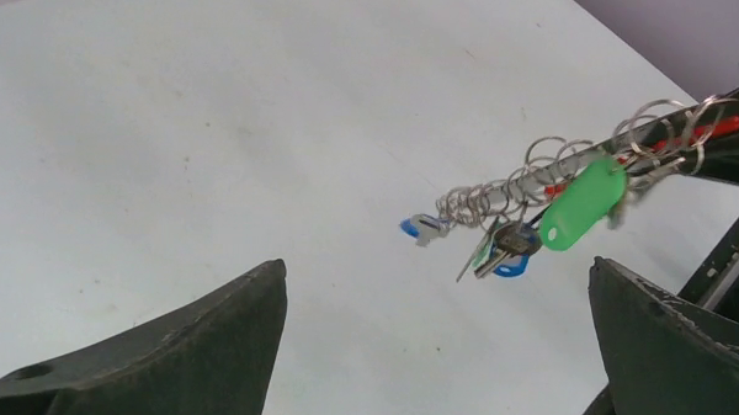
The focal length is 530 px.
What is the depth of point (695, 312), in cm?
10.4
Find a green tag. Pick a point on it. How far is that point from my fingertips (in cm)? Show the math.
Where the fingertips would meet: pixel (437, 273), depth ~ 14.9 cm
Green tag: pixel (594, 192), depth ~ 22.1 cm
Ahead = object depth - fingertip depth = 22.1 - 14.9 = 7.2 cm
Right of the fingertips ~ 6.4 cm
Down from the fingertips ~ -2.4 cm
Straight-line distance = sqrt(ahead**2 + right**2 + down**2) = sqrt(7.2**2 + 6.4**2 + (-2.4)**2) = 9.9 cm
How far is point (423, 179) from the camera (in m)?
0.57
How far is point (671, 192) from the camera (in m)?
0.65
